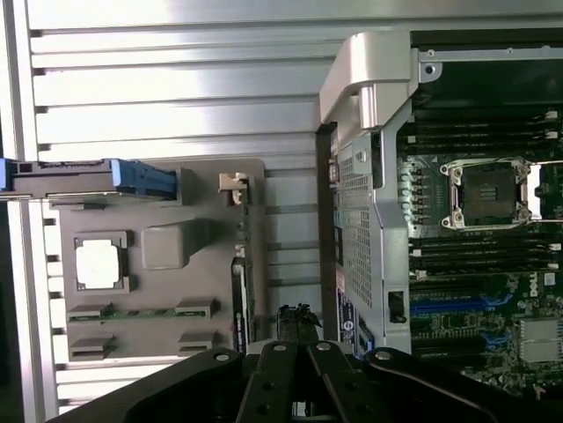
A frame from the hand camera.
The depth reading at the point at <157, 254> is 9.0 inches.
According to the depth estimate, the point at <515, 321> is 14.6 inches from the camera.
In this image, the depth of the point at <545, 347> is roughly 14.5 inches.
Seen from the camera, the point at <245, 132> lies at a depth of 14.7 inches.
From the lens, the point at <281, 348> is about 4.3 inches away.
